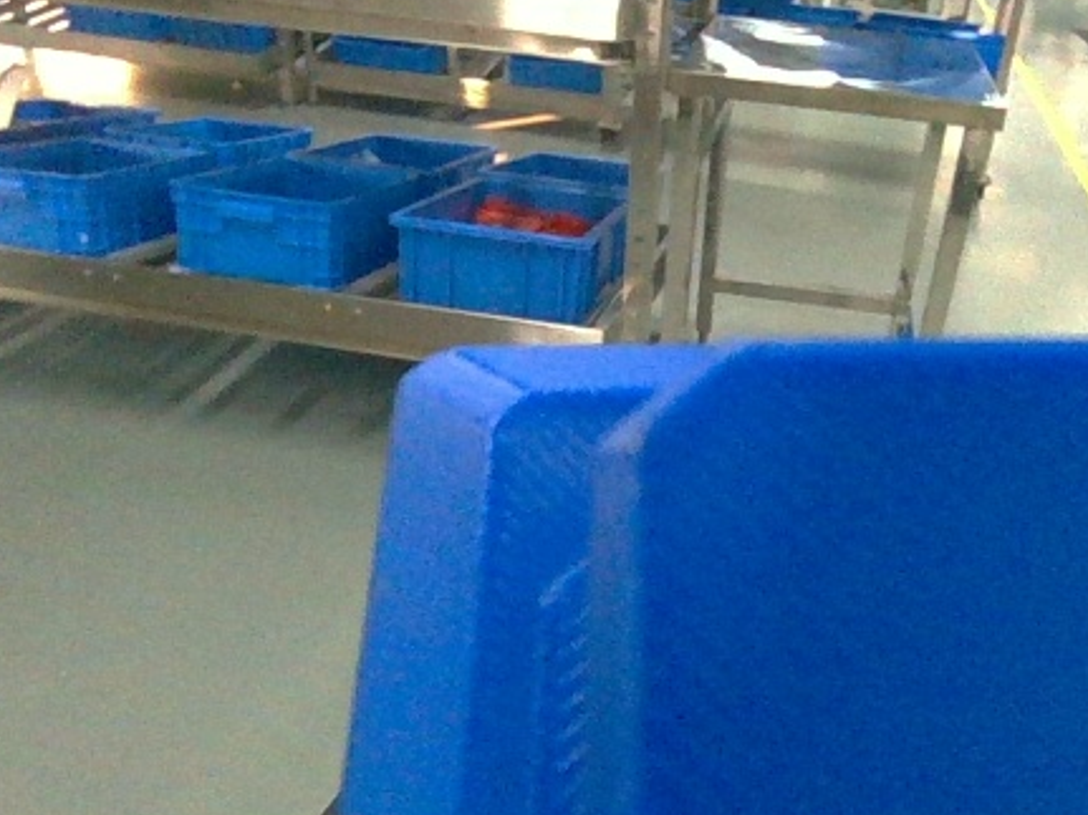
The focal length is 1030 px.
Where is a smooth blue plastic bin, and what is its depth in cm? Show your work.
Position in the image: (468, 266)
Endpoints: (403, 232), (619, 259)
Apparent size = √((619 − 403)² + (259 − 232)²) = 218 px
True size ≈ 39.5 cm
Depth = focal length × true size ÷ apparent size = 1030 × 39.5 ÷ 218 = 186.6 cm
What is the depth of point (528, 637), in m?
0.070
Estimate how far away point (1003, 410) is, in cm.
6.1
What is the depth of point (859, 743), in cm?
5.8
